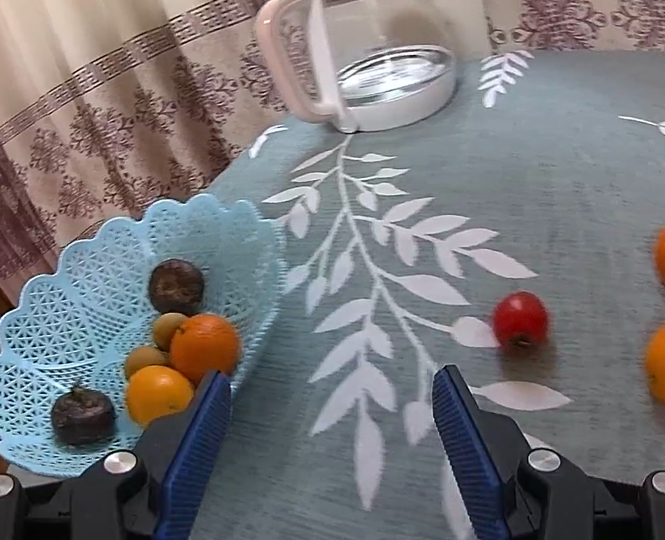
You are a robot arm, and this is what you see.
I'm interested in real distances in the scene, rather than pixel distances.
distance the spot at (x=201, y=148) and the spot at (x=588, y=157) Answer: Measured point to point, the spot at (x=201, y=148) and the spot at (x=588, y=157) are 0.662 metres apart.
At which pixel can you see the leaf-print tablecloth, and how far away, in meters? Answer: (x=586, y=164), 0.275 metres
Estimate the extra distance from the camera to the blue basket at (x=80, y=286) compared with the spot at (x=271, y=405). Answer: The depth offset of the blue basket at (x=80, y=286) relative to the spot at (x=271, y=405) is 0.076 metres.
How far away does the round tomato at (x=519, y=319) sit from the point where this was shot? Answer: The round tomato at (x=519, y=319) lies at roughly 0.186 metres from the camera.
